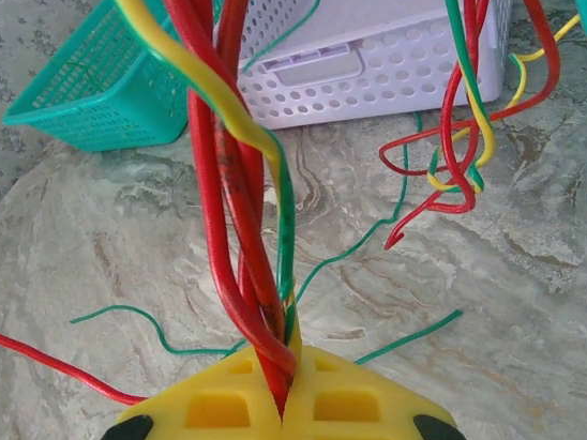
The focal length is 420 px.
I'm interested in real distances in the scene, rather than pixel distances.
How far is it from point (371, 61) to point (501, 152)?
10.8cm

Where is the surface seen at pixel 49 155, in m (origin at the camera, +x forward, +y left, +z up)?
(0.657, 0.395, 0.104)

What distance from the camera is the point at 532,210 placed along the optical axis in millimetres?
254

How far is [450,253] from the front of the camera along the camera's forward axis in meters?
0.263

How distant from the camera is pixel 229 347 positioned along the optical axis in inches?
11.68

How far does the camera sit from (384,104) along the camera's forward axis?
32.3 cm

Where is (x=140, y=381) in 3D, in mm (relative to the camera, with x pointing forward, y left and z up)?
(315, 116, -123)

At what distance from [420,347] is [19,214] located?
0.585 m

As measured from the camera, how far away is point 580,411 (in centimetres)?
19.3

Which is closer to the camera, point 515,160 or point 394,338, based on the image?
point 394,338

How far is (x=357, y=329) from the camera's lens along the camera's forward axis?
0.262 m

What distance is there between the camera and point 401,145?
1.080 feet

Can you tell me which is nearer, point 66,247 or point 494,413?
point 494,413

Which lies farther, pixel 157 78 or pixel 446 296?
pixel 157 78

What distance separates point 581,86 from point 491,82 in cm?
6.5

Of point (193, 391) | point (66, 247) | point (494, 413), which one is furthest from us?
point (66, 247)

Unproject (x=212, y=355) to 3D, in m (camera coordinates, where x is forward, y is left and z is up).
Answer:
(0.299, 0.058, -0.097)

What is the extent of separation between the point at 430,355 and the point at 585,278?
8.9 centimetres

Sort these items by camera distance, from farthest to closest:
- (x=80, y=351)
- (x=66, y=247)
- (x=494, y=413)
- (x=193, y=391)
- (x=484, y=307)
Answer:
(x=66, y=247)
(x=80, y=351)
(x=484, y=307)
(x=494, y=413)
(x=193, y=391)

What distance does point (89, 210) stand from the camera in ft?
1.630

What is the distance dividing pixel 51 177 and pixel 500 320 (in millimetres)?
614

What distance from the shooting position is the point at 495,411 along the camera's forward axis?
207mm

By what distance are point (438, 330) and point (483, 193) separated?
0.317 ft
